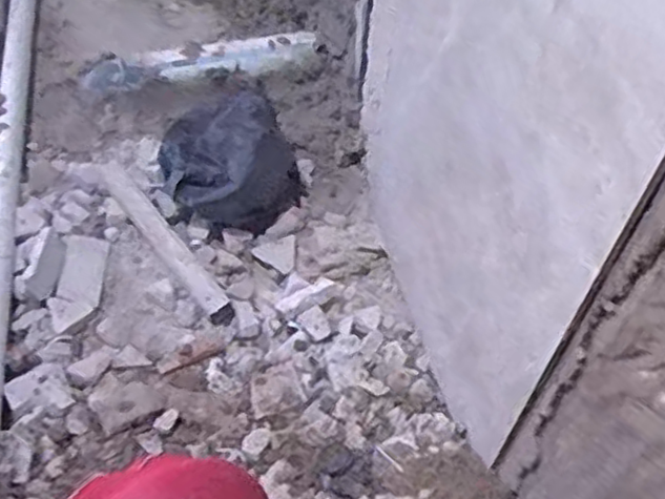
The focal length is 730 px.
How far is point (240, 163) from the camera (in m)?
1.102
